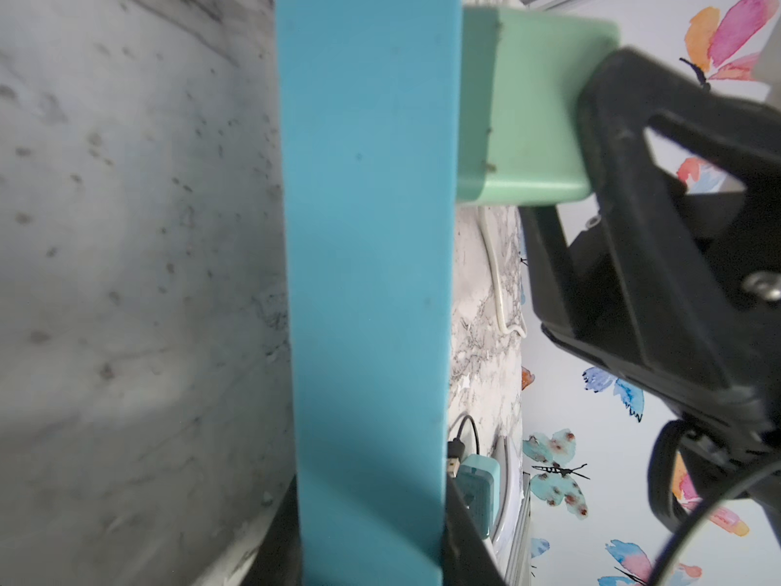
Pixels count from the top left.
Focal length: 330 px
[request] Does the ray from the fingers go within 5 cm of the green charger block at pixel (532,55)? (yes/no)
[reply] no
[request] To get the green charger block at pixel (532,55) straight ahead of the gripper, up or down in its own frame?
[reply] up
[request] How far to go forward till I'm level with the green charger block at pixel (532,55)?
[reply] 2.1 cm
